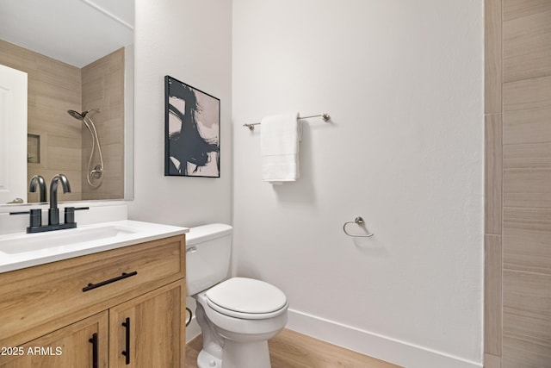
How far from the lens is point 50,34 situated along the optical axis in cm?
103

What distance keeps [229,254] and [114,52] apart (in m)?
1.25

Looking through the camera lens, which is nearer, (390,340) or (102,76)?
(102,76)

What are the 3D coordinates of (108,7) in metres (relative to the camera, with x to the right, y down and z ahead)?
(-0.81, -0.86, 1.20)

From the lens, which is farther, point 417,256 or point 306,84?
point 306,84

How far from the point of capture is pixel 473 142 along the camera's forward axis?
1.24 metres

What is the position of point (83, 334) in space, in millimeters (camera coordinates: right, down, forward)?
(-569, 446, 726)

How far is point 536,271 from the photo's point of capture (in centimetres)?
111

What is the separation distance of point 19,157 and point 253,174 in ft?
4.06

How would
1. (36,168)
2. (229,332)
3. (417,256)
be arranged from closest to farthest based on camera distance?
(36,168), (229,332), (417,256)

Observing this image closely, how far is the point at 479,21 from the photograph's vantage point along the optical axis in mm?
1222

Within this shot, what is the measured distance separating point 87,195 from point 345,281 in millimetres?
1487

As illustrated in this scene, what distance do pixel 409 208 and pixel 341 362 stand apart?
0.97m

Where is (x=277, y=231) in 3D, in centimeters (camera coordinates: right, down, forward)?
(2, 34, 179)

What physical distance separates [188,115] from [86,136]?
0.56 meters

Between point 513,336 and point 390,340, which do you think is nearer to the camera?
point 513,336

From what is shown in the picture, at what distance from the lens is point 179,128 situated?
148cm

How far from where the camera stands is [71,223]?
3.22ft

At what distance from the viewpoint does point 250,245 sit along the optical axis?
191 cm

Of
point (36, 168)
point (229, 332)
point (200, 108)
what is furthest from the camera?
point (200, 108)

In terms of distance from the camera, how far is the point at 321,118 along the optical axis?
5.27 ft

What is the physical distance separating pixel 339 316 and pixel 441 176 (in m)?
1.05

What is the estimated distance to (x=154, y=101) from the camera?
136cm
